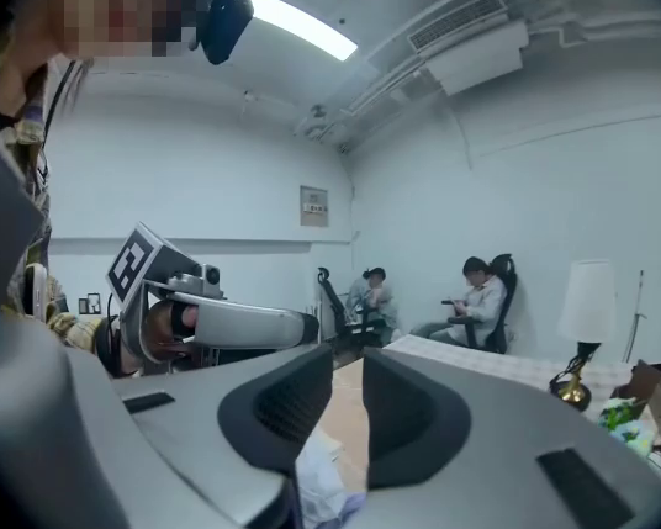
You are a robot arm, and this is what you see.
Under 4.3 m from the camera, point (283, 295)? yes
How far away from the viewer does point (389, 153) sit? 1.95 m
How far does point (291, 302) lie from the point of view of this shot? 2.17 m
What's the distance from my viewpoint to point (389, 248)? 2.08 m
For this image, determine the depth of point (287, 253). 2.15 m
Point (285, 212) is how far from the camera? 2.09 m
